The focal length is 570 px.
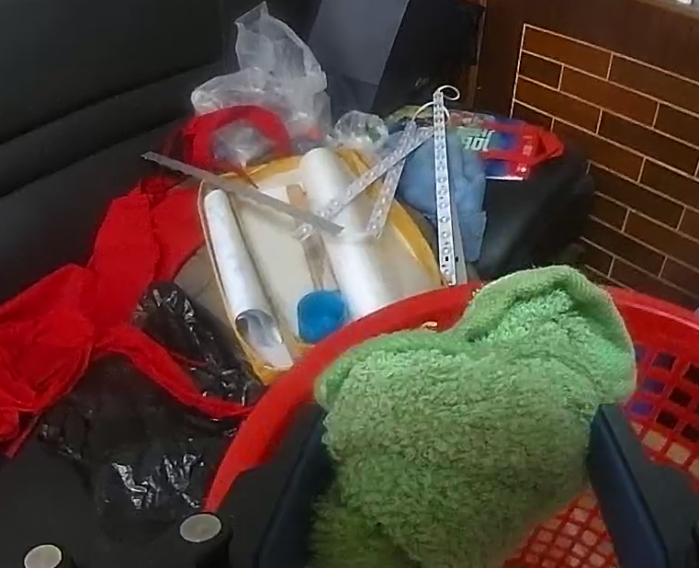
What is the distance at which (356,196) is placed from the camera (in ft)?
2.354

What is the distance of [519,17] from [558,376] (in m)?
1.030

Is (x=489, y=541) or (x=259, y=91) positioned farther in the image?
(x=259, y=91)

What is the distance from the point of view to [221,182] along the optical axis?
2.482 ft

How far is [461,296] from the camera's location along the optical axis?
7.38 inches

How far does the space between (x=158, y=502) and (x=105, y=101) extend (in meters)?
0.609

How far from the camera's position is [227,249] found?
2.188ft

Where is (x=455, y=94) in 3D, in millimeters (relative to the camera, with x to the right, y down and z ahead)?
(202, -380, 1069)

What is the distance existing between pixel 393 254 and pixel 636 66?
550 mm

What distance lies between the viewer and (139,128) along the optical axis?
0.842m

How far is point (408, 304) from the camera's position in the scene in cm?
18.2

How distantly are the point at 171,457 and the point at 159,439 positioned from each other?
0.098ft

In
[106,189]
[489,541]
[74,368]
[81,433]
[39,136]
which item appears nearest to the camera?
[489,541]

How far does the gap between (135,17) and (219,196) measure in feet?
1.224

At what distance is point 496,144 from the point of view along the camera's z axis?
2.915ft

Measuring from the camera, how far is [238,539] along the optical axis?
0.078 metres

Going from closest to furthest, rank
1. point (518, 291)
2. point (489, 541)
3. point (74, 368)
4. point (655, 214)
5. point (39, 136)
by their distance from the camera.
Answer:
point (489, 541), point (518, 291), point (74, 368), point (39, 136), point (655, 214)

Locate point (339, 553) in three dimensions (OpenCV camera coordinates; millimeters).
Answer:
(-4, 50, 96)

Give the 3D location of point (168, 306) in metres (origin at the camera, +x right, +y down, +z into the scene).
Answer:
(-0.225, 0.028, 0.674)

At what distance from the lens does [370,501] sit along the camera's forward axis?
9.5 centimetres

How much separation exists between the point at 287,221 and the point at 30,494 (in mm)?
457

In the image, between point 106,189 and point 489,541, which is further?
point 106,189
